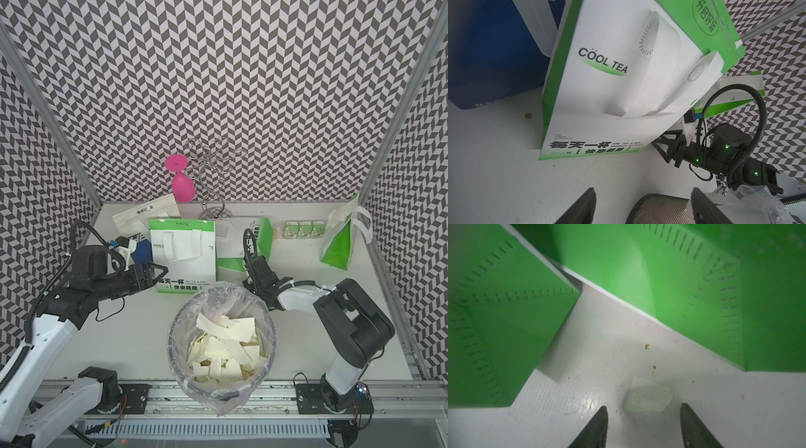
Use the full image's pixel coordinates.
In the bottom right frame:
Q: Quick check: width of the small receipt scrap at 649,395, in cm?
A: 3.3 cm
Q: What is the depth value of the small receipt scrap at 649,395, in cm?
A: 10.4 cm
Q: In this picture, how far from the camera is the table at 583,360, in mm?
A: 121 mm
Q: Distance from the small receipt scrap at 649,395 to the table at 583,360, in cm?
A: 6.8 cm
